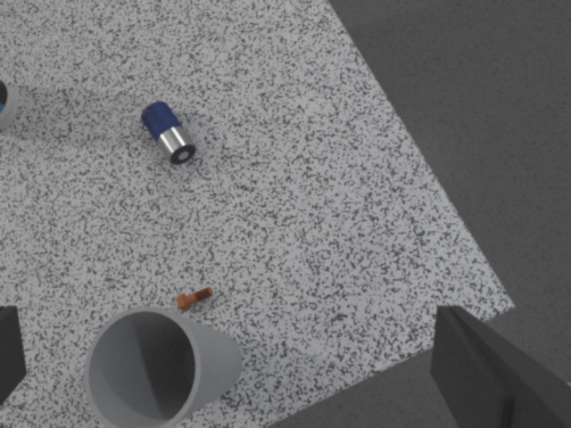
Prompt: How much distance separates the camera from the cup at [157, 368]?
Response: Approx. 34.0 centimetres.

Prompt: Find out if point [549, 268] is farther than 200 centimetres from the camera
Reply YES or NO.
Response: NO.

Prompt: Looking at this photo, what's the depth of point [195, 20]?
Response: Approx. 45.9 centimetres.

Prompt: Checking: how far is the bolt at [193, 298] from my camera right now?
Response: Approx. 38.1 centimetres.

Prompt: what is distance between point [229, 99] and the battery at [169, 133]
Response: Approx. 6.3 centimetres.

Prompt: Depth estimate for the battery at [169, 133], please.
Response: Approx. 40.4 centimetres.

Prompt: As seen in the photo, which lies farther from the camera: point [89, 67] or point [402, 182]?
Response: Point [89, 67].

